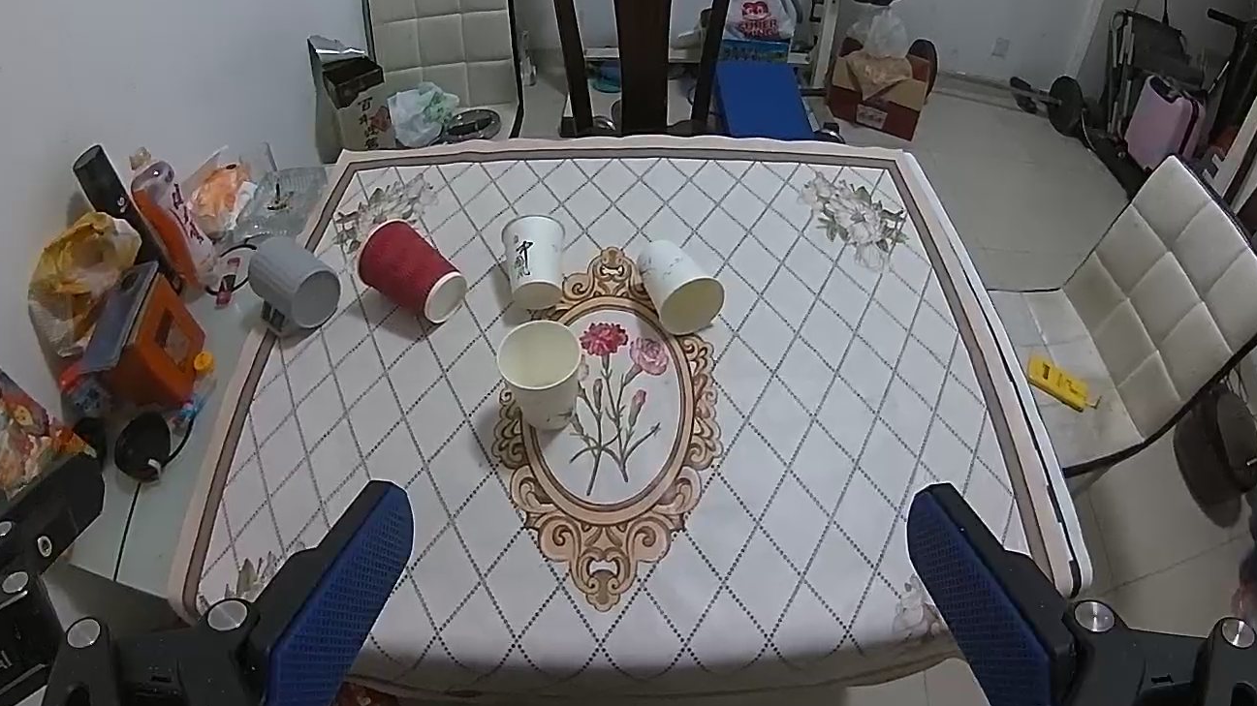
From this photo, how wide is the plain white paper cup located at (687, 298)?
0.062 m
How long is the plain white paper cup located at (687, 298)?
It comes to about 0.101 m.
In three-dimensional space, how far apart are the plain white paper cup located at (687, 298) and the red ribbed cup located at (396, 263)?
Looks like 0.313 m.
